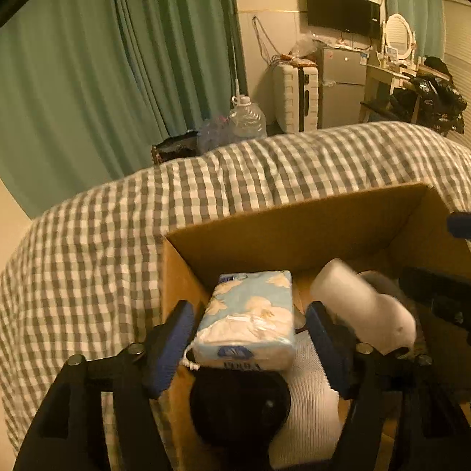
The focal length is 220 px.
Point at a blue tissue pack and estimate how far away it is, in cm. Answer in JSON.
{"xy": [250, 319], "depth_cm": 11.3}
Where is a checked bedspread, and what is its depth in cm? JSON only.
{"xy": [94, 254], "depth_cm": 20.6}
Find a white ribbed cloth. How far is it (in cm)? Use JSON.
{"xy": [308, 394], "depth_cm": 12.1}
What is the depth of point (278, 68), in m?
1.269
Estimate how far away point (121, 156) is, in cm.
117.4
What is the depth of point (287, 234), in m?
0.164
